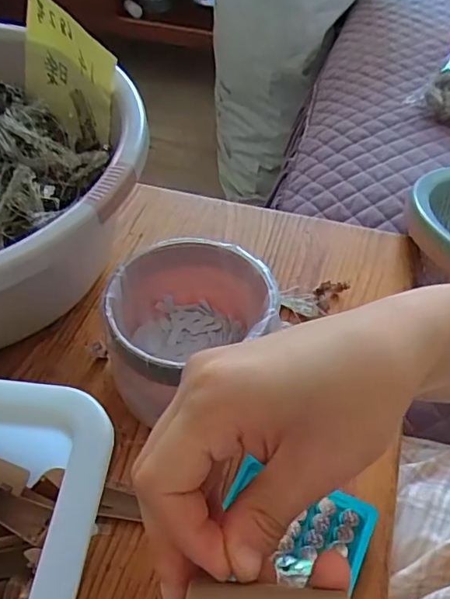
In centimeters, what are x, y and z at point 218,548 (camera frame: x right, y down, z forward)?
(-0.2, 7.6, 16.0)

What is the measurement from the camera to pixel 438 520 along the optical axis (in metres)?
0.369

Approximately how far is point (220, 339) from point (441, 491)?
201 millimetres

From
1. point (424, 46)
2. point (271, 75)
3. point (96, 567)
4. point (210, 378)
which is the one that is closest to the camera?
point (210, 378)

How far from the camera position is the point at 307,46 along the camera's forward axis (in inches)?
42.12

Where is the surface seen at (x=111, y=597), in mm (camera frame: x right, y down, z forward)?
(-70, 184, 321)

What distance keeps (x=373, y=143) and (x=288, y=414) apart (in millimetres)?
692

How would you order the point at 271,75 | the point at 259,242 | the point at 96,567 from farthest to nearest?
the point at 271,75
the point at 259,242
the point at 96,567

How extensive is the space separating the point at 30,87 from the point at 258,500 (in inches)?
19.66

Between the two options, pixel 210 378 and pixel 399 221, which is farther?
pixel 399 221

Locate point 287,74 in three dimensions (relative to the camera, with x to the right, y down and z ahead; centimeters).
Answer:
(12.4, -44.0, 111.8)

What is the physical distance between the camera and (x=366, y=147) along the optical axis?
780mm

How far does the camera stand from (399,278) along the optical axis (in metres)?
0.504

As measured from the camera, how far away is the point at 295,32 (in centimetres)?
105.0

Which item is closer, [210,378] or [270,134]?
[210,378]

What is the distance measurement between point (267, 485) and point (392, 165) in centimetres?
65.2

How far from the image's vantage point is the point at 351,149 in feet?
2.569

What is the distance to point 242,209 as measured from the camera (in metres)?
0.562

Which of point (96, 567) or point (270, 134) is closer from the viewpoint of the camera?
point (96, 567)

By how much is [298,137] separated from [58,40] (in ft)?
1.523

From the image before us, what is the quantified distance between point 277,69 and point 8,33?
705 millimetres

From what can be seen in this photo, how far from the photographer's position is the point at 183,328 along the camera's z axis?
0.449 meters

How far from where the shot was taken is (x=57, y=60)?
0.506m
